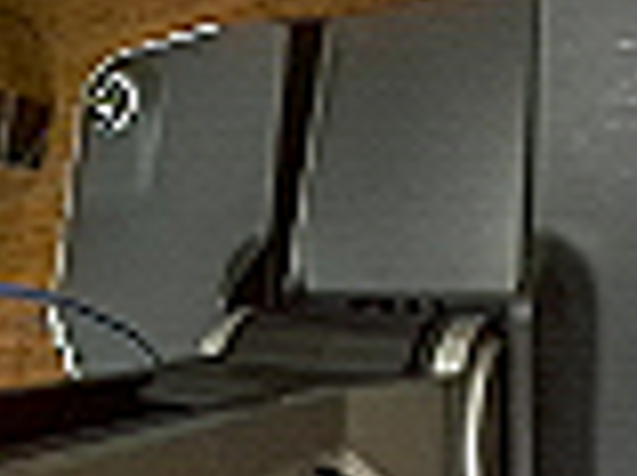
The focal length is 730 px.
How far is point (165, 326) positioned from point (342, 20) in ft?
0.95

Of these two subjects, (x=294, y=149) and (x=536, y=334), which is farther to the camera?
(x=294, y=149)

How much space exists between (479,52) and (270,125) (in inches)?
6.49

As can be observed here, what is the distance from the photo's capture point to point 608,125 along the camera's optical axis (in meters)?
0.44

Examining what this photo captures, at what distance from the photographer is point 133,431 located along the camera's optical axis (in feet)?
0.68

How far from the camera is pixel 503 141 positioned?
0.51 metres

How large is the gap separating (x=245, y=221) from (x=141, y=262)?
11.0cm

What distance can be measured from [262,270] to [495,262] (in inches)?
6.68

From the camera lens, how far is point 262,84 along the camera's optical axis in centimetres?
57.5

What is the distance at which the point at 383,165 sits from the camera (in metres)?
0.55

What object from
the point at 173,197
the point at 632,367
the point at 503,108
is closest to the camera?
the point at 632,367

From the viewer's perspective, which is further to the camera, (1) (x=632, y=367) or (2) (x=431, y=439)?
(1) (x=632, y=367)

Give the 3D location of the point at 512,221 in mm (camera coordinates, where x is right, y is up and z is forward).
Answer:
(128, 11, 489)

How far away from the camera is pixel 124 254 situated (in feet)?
2.03

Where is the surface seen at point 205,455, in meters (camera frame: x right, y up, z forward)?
(-0.035, -0.068, 0.225)

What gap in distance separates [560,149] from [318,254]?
0.20 metres

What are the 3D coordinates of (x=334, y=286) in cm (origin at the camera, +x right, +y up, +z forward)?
(1.2, -3.7, 54.8)

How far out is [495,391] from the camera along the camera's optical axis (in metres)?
0.38

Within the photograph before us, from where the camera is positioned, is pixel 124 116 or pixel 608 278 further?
pixel 124 116

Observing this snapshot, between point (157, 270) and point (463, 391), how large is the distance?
315mm

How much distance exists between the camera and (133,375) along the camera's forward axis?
313mm

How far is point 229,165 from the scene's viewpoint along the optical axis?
0.58m

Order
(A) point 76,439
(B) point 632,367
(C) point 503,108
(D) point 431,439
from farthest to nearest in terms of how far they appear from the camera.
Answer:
1. (C) point 503,108
2. (B) point 632,367
3. (D) point 431,439
4. (A) point 76,439
